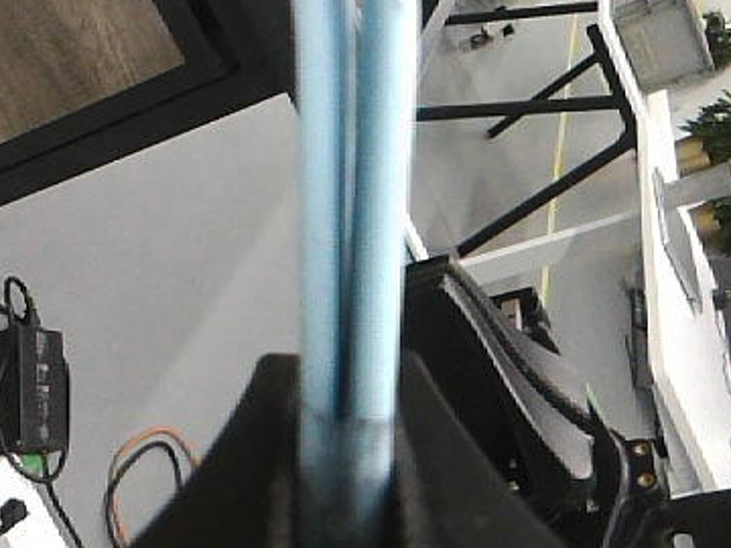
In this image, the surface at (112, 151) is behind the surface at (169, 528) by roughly 1.082m.
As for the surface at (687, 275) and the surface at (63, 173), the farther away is the surface at (687, 275).
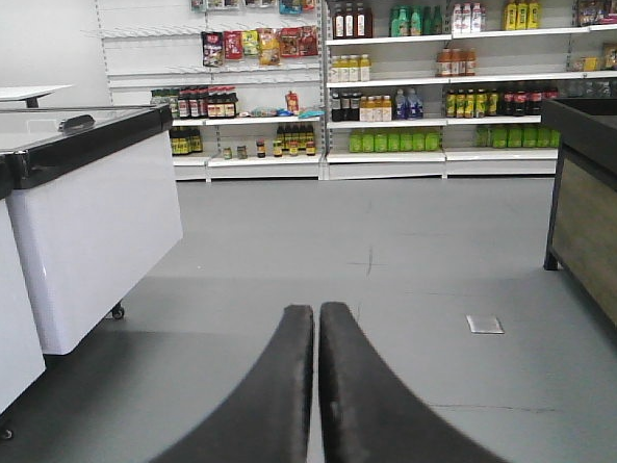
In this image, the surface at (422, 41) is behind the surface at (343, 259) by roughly 1.042m.
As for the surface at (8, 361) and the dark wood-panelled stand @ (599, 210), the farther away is the dark wood-panelled stand @ (599, 210).
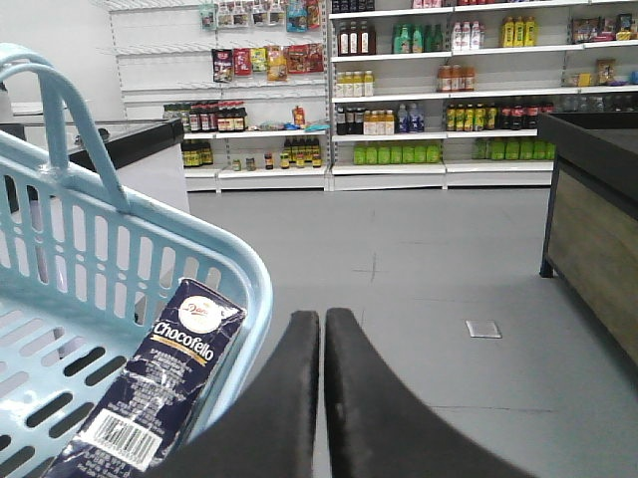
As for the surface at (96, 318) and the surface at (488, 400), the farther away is the surface at (488, 400).
